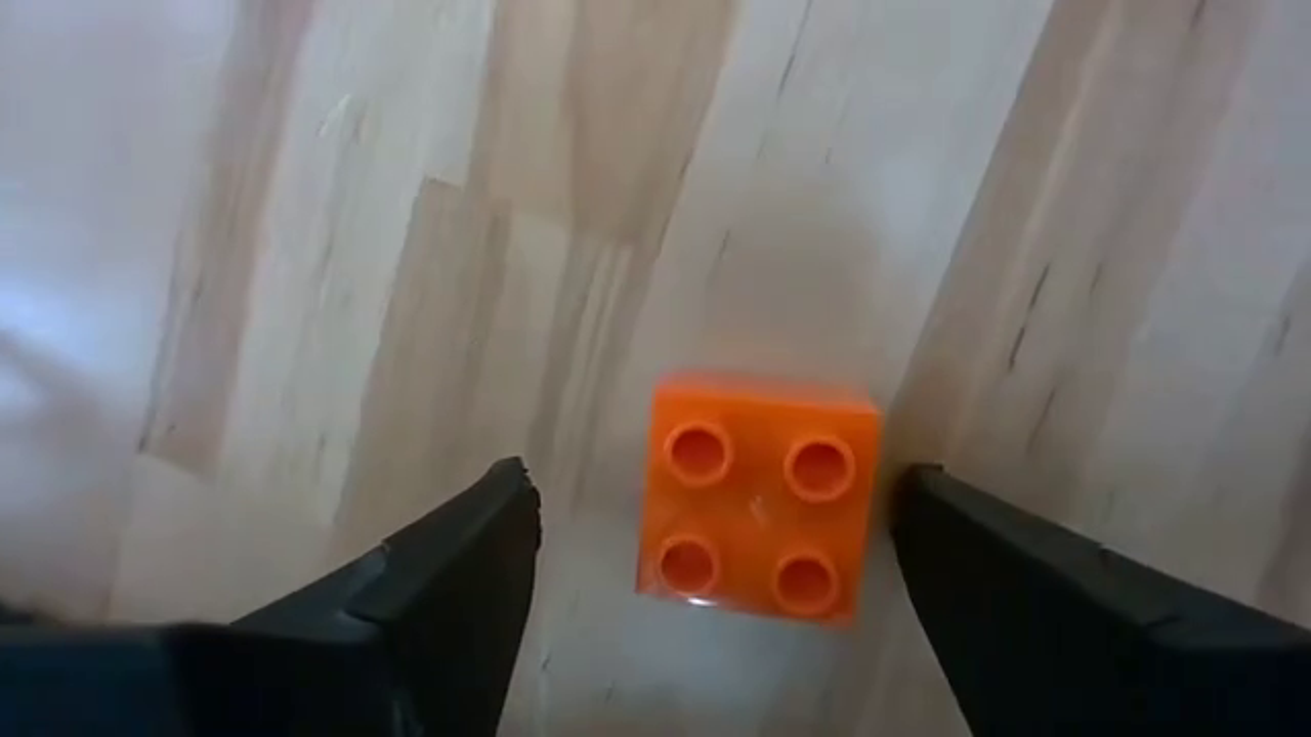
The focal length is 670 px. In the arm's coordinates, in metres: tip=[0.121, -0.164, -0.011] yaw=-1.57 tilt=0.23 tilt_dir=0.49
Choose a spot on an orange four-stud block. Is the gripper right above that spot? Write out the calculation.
Orange four-stud block: at (756, 521)
Spot straight below the gripper: (722, 490)
Error right in the image ≈ 0.005 m
Error up in the image ≈ 0.001 m
Image right, in the arm's axes = (cos(yaw), sin(yaw)) = (cos(-1.57), sin(-1.57)) = (0.001, -1.000)
Image up, in the arm's axes = (-sin(yaw), cos(yaw)) = (1.000, 0.001)
Move = error right × image right + error up × image up = 0.005 × (0.001, -1.000) + 0.001 × (1.000, 0.001) = (0.001, -0.005) m
New position = tip + move = (0.121, -0.164) + (0.001, -0.005) = (0.122, -0.169) m
Length of the move = √(0.001² + (-0.005)²) = 0.005 m
Lined up (within 0.02 m)? 0.005 < 0.02, so yes
